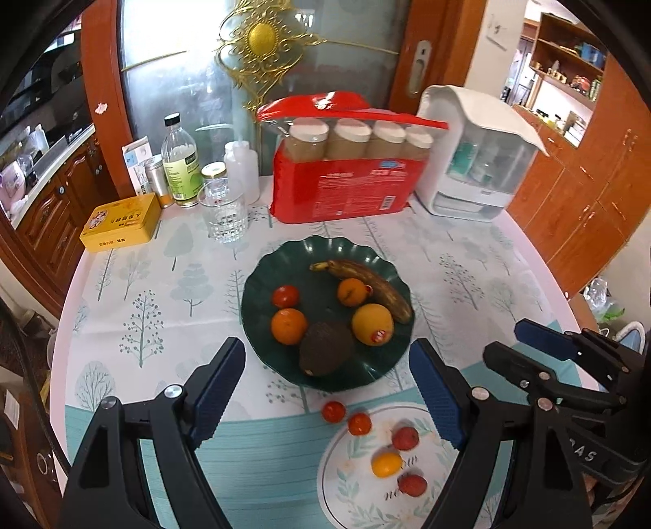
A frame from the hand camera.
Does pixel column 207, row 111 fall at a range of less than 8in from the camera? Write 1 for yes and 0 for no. 0
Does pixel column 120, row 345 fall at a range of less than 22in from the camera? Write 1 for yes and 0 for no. 1
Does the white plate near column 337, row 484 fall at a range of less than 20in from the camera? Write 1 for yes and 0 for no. 1
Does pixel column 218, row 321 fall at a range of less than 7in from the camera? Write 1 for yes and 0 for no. 0
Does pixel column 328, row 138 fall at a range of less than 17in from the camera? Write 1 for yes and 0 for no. 1
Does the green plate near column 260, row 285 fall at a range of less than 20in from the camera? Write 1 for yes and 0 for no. 1
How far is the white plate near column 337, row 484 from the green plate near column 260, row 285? 11.5in
